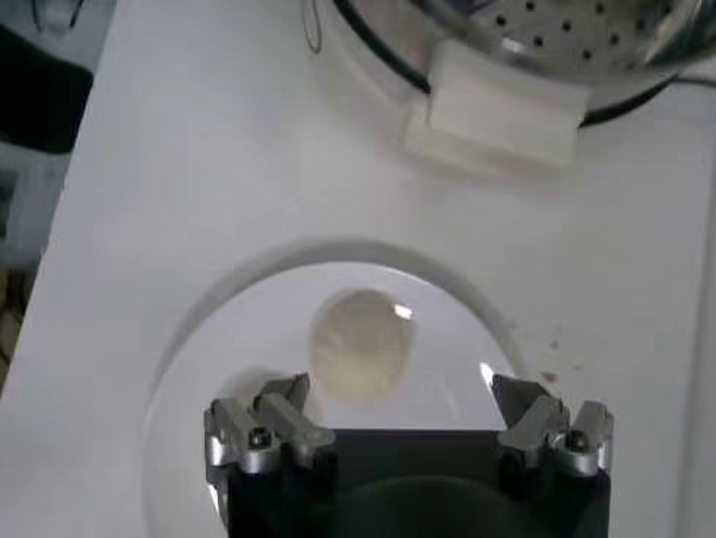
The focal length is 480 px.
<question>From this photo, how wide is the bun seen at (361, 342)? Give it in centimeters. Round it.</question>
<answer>~8 cm.</answer>
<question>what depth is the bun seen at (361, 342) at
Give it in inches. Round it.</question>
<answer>~16 in.</answer>
